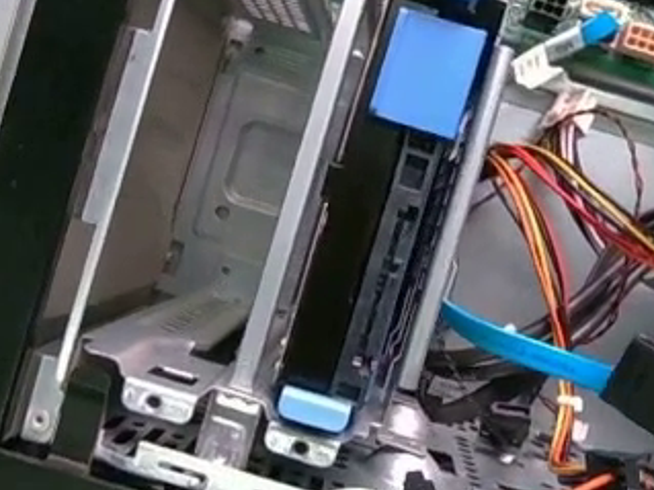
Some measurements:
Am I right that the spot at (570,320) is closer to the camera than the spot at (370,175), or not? No
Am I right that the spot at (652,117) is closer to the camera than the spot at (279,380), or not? No
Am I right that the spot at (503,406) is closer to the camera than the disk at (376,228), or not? No
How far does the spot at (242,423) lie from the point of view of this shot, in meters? 0.198 meters
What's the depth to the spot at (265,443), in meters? 0.195 meters
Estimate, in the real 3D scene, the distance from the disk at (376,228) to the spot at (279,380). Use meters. 0.043 meters
